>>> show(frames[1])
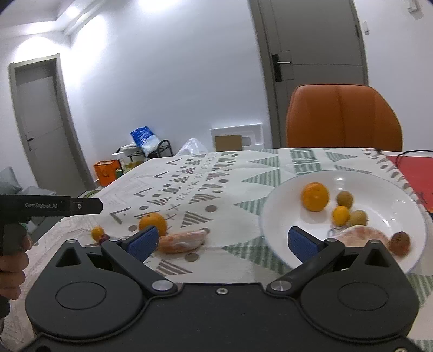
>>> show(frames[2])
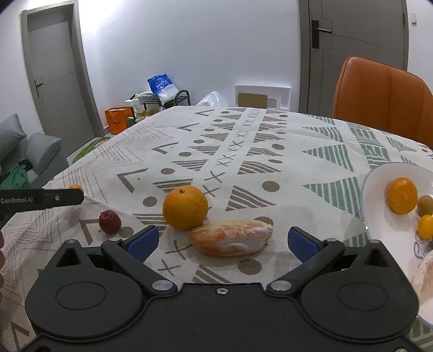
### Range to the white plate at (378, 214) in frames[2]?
The distance between the lens and the white plate at (378, 214) in frames[2] is 15 cm.

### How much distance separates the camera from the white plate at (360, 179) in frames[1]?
Relative to the camera, the white plate at (360, 179) in frames[1] sits at a depth of 25 cm.

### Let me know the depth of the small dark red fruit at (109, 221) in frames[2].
Along the camera's viewing axis, the small dark red fruit at (109, 221) in frames[2] is 18 cm out.

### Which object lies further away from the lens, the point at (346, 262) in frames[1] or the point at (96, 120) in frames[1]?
Ranking the point at (346, 262) in frames[1] and the point at (96, 120) in frames[1] by depth, the farther comes out as the point at (96, 120) in frames[1].

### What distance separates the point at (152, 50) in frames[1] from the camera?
The camera's distance to the point at (152, 50) in frames[1] comes out to 158 cm.

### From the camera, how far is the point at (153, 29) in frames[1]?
Relative to the camera, the point at (153, 29) in frames[1] sits at a depth of 147 cm.

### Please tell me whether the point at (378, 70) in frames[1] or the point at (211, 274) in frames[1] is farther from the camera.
In terms of distance to the camera, between the point at (378, 70) in frames[1] and the point at (211, 274) in frames[1] the larger belongs to the point at (378, 70) in frames[1].

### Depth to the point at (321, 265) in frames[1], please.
The distance between the lens and the point at (321, 265) in frames[1] is 7 cm.

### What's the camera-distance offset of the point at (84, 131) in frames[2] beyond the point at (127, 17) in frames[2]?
With the point at (127, 17) in frames[2] set to zero depth, the point at (84, 131) in frames[2] sits at 75 cm.

